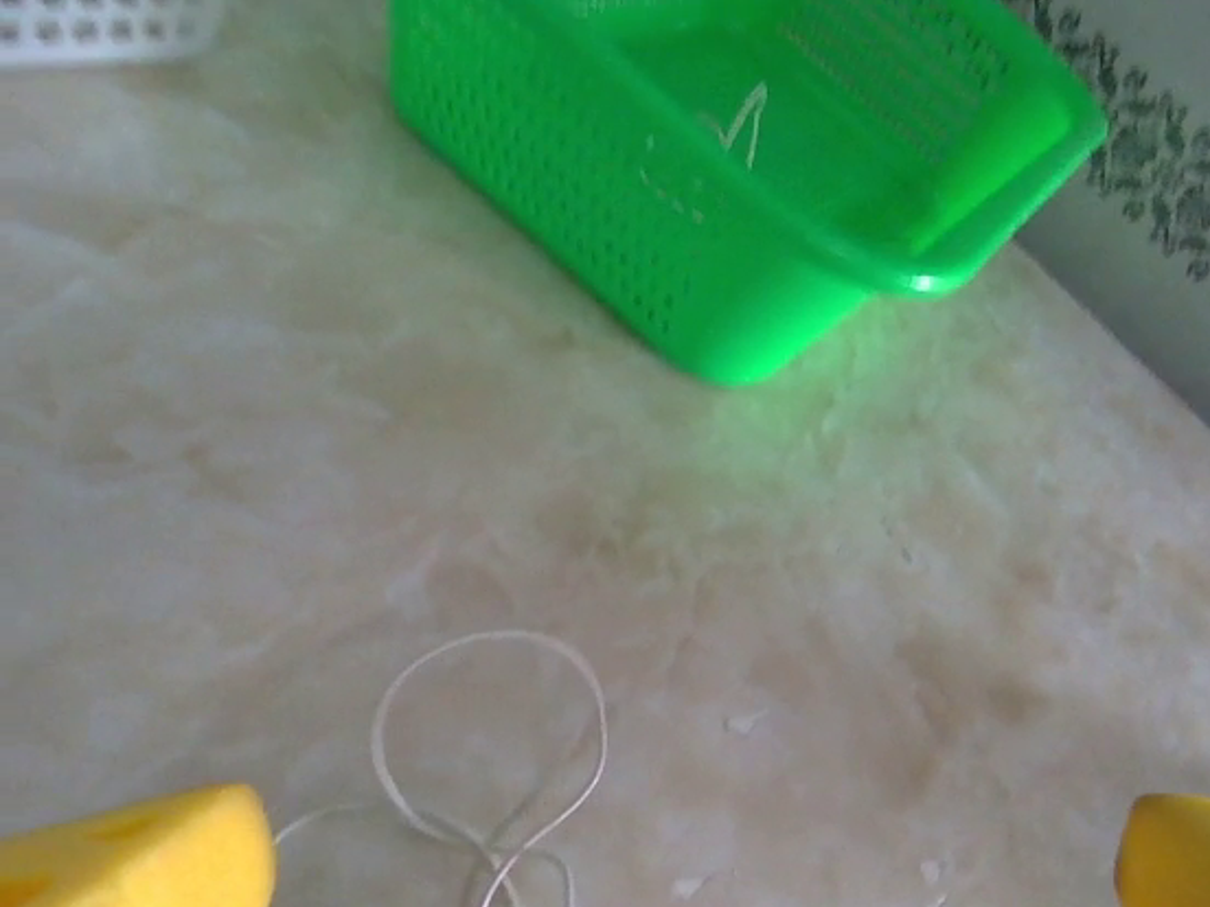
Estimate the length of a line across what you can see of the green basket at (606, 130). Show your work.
True span ≈ 23.8 cm
Edges: (476, 185), (1059, 185)
Apparent span = 1059 - 476 = 583 px
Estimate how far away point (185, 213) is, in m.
0.269
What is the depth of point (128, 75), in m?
0.292
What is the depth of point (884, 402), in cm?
38.9
